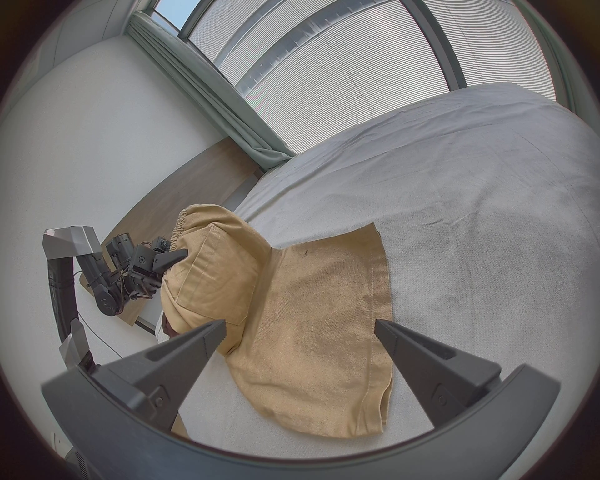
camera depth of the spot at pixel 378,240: 0.200 m
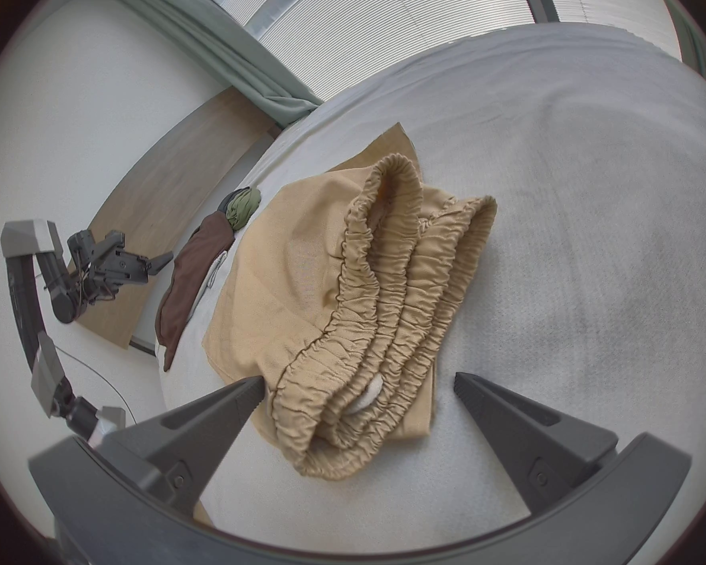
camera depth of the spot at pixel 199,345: 0.282 m
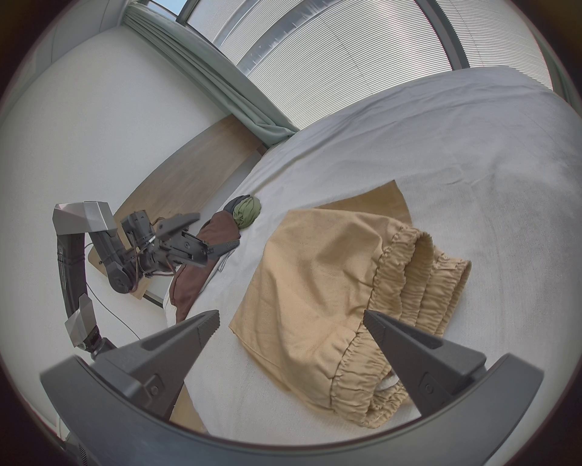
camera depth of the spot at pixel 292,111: 1.045 m
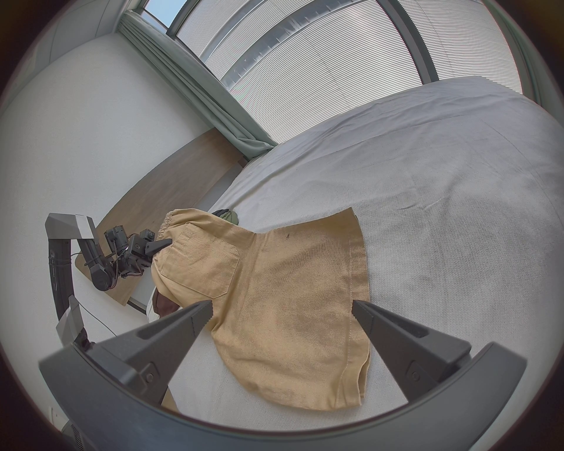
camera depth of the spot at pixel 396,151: 0.266 m
